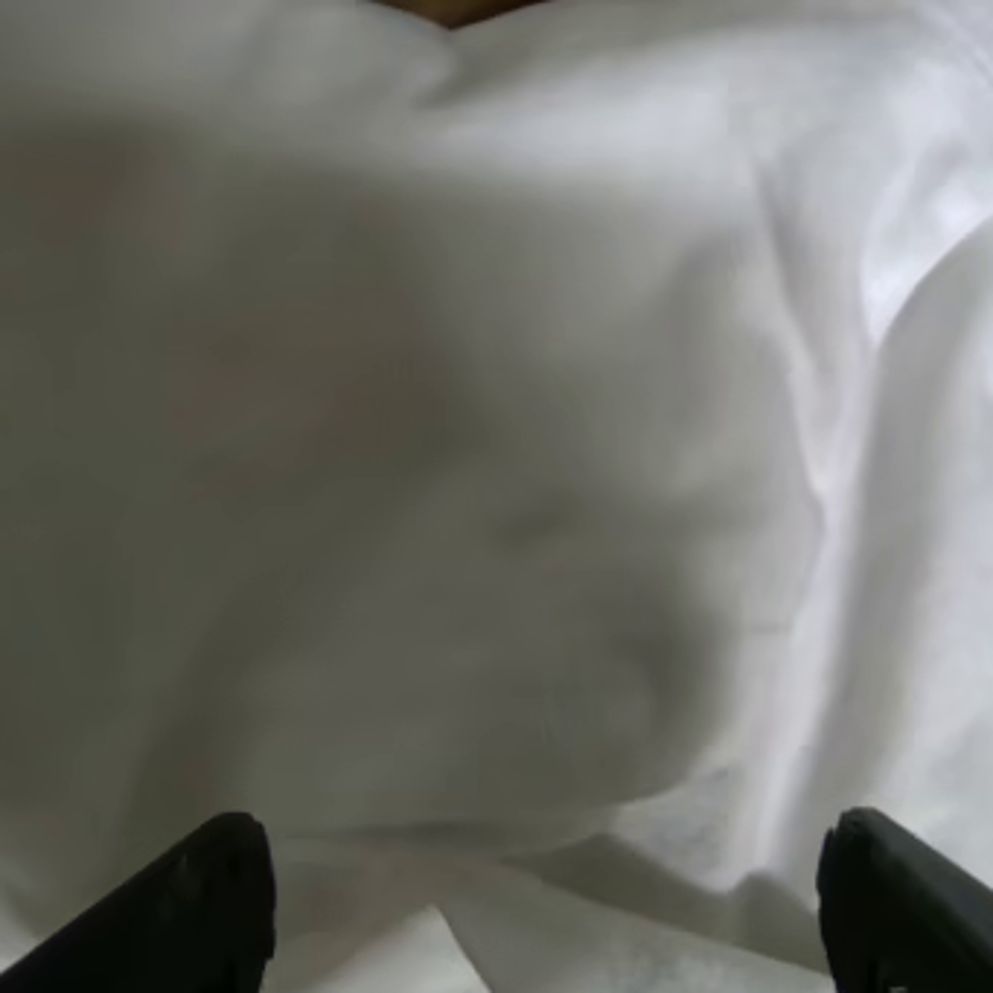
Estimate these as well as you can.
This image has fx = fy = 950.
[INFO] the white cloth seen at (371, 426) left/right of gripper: Left.
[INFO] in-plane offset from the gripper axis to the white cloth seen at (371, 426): 2 cm to the left, 3 cm up.
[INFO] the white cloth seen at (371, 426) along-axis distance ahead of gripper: 5 cm.
